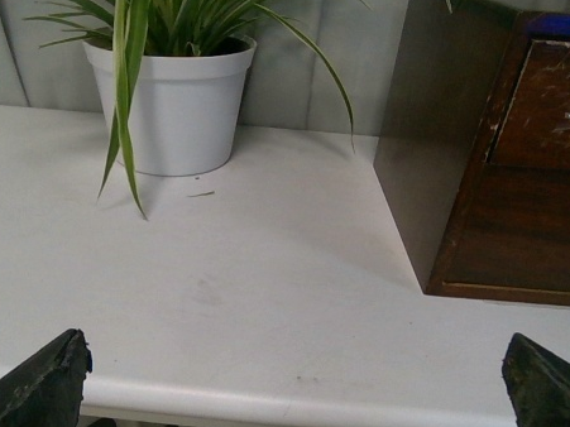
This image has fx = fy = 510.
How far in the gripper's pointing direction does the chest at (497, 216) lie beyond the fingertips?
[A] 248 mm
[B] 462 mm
[A]
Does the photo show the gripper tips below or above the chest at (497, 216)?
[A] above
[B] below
[B]
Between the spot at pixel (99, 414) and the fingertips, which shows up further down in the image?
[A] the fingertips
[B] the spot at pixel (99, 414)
[B]
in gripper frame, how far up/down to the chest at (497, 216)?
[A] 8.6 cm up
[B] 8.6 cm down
[B]
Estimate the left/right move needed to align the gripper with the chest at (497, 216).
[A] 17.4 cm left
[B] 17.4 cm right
[B]
